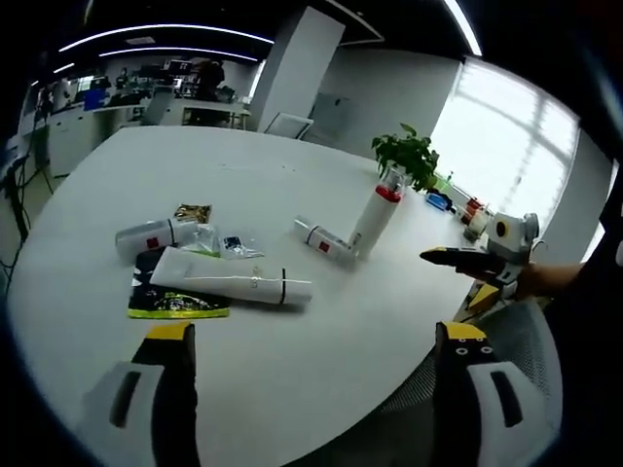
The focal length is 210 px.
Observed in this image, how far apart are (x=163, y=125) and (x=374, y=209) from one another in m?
2.246

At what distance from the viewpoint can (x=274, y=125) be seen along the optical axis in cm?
113.3

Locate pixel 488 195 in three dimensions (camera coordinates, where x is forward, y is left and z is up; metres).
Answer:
(1.681, -1.934, 0.426)

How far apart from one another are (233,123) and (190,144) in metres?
2.954

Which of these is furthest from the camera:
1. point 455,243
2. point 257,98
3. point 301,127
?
point 257,98

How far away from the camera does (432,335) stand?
261 mm

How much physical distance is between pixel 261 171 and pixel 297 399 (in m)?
0.539

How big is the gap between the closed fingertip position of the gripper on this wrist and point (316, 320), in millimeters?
119

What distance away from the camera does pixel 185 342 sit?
0.237 ft

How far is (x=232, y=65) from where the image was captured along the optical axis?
153.15 inches

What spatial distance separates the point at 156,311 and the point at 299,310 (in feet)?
0.548

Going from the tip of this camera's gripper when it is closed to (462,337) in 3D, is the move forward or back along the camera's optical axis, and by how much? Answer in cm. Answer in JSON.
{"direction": "back", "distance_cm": 4.9}

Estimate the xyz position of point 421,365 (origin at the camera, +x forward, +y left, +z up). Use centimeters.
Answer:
(21.2, -14.6, -18.2)

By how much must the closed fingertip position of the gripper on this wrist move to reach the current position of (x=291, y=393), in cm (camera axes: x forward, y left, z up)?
(2.3, 2.0, -9.9)

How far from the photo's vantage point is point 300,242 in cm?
34.6

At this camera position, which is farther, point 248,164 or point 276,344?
point 248,164

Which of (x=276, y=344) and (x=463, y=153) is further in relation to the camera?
(x=463, y=153)

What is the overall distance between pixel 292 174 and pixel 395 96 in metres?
2.719

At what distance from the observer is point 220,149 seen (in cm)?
61.1

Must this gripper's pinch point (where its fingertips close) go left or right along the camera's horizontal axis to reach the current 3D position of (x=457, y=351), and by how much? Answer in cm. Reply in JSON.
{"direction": "right", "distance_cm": 6.7}

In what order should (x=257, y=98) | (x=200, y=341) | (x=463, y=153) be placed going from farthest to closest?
(x=257, y=98), (x=463, y=153), (x=200, y=341)

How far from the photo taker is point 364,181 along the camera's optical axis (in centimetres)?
87.2

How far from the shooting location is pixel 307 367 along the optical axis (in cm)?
17.7

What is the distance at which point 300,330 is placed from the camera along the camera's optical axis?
8.36 inches

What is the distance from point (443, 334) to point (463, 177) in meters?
2.558

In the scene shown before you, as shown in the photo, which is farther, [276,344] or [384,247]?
[384,247]

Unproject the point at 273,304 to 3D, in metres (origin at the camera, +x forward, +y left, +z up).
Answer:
(0.230, 0.051, -0.084)
